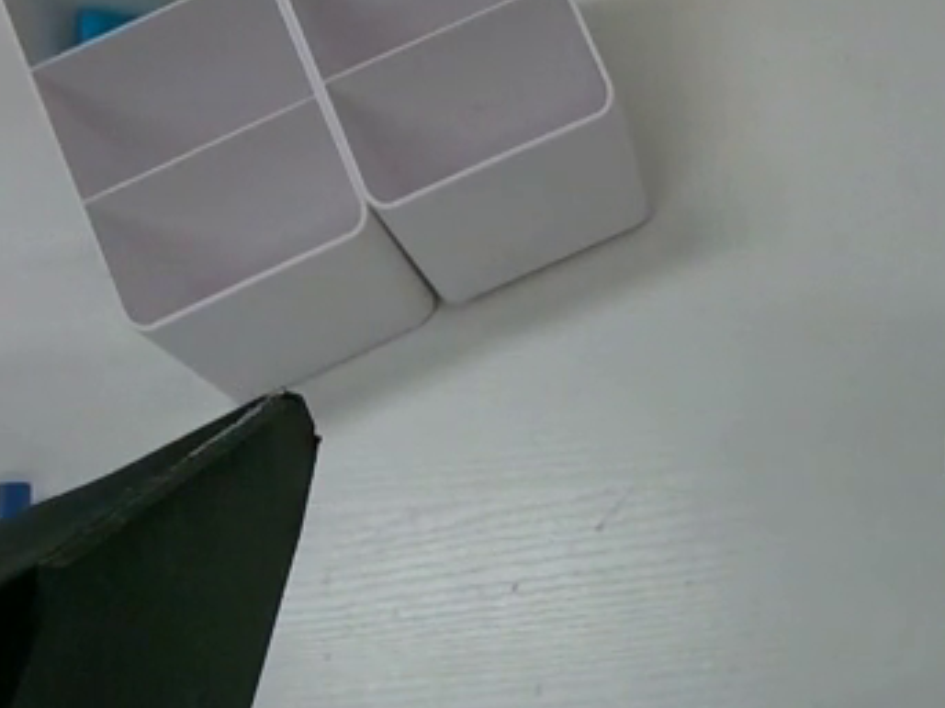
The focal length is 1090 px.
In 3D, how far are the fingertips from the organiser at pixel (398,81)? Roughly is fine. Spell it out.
Eleven inches.
